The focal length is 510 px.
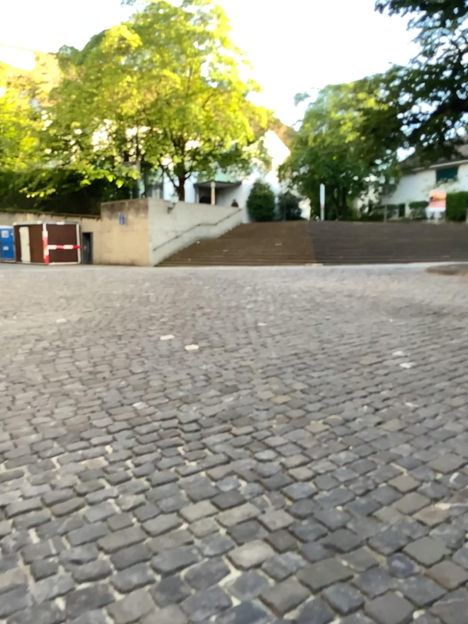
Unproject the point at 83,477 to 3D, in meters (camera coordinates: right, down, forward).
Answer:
(-0.78, 0.89, 2.65)

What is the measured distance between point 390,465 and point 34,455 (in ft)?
6.49

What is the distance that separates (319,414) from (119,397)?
1.48 metres

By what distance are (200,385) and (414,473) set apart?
1.89 m

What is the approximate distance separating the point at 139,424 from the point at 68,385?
41.1 inches

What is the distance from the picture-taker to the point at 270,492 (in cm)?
249

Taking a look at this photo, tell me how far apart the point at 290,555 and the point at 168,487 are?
77 cm

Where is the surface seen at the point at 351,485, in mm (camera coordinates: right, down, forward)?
(589, 898, 2553)

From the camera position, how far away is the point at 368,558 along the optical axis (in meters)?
2.00

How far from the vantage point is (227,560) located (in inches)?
78.6

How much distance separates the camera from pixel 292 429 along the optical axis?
3229 millimetres

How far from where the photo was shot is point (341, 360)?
15.3ft

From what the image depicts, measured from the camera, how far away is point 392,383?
4.00 meters

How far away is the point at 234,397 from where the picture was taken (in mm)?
3820

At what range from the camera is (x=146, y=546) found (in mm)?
2082

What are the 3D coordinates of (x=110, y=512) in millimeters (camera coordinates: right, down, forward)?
(-560, 938, 2322)

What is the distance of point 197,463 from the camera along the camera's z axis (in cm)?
281
